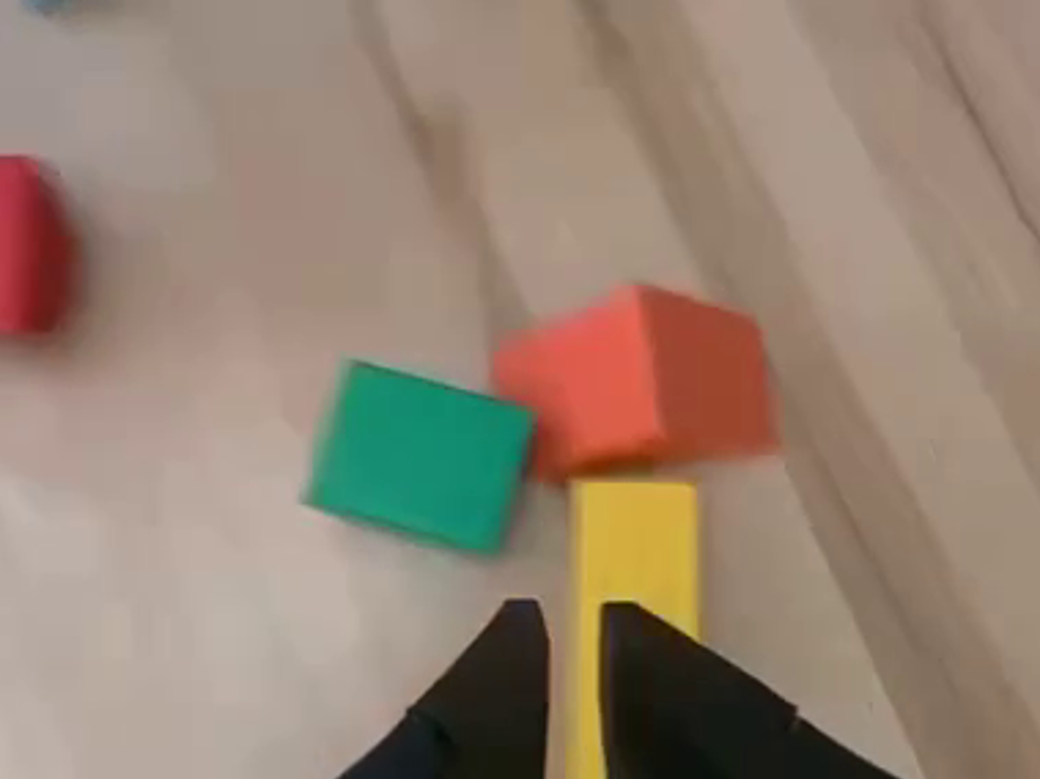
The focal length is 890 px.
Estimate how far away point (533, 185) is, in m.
0.199
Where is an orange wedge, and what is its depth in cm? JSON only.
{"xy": [657, 385], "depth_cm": 16.3}
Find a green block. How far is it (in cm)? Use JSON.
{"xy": [418, 459], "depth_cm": 16.9}
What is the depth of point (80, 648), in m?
0.187
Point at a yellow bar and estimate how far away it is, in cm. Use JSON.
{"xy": [637, 547], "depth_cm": 16.9}
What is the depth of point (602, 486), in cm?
17.0
